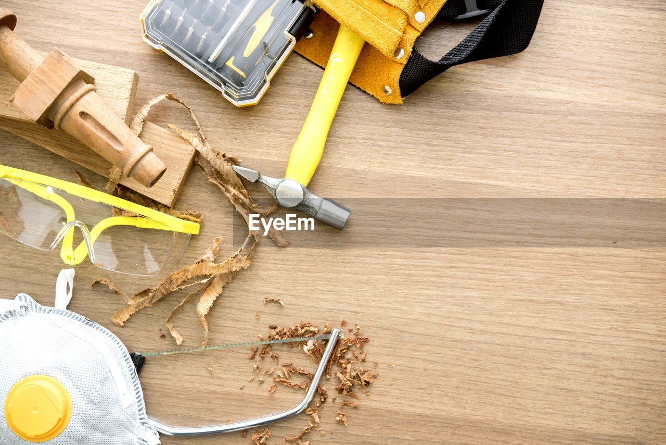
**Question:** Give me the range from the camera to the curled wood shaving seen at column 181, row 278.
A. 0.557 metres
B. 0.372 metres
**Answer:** B

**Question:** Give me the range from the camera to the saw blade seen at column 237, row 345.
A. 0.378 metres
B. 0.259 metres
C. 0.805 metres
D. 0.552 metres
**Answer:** A

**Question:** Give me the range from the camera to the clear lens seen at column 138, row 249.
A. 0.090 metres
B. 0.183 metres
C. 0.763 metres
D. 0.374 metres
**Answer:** D

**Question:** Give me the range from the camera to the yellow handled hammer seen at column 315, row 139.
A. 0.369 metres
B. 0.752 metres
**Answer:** A

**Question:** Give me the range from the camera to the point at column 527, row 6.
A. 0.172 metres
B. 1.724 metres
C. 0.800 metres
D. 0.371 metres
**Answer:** D

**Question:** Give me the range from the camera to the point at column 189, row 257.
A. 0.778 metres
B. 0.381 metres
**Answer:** B

